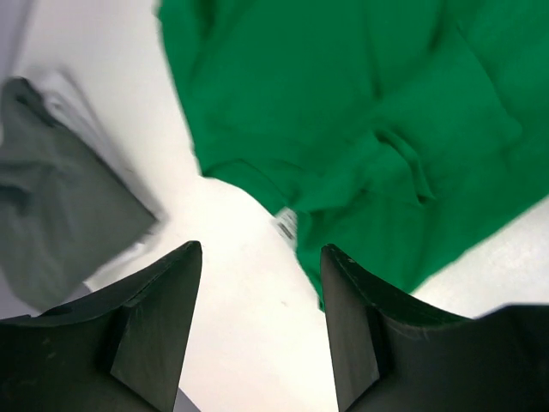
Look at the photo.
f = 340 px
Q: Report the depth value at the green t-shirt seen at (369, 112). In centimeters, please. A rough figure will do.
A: About 24 centimeters from the camera.
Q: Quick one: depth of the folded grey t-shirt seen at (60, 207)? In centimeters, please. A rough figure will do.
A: Estimated at 34 centimeters.
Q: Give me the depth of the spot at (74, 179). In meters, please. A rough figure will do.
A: The spot at (74, 179) sits about 0.32 meters away.
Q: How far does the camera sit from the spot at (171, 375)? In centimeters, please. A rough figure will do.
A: Roughly 11 centimeters from the viewpoint.
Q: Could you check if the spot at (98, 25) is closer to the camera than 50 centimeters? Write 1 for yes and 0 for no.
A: 1
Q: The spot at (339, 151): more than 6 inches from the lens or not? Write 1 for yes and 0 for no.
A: 1
